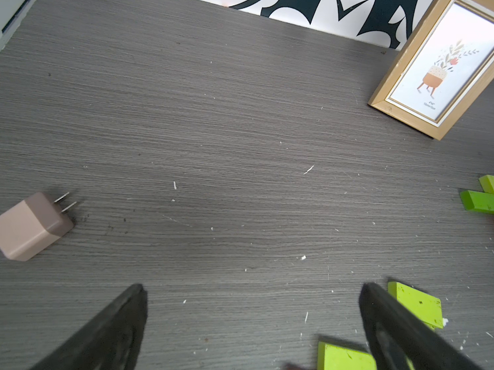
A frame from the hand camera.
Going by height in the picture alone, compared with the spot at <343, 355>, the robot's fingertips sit higher.
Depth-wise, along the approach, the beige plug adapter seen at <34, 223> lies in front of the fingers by 9.7 cm.
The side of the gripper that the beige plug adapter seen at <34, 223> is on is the left.
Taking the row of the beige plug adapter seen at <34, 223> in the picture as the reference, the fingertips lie below it.
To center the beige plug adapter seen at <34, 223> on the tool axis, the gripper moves 19.3 cm to the left and 4.1 cm down.
